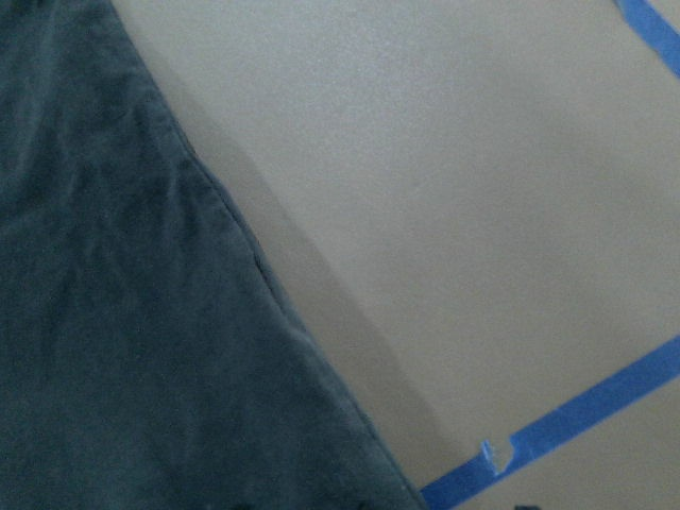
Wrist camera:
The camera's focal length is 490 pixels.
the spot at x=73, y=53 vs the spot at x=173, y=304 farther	The spot at x=73, y=53.
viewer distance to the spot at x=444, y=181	0.178 meters.
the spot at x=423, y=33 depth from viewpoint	0.189 meters.
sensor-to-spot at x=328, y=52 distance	0.197 meters.
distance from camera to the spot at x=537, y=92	0.175 meters.
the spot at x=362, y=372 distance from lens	0.173 meters.
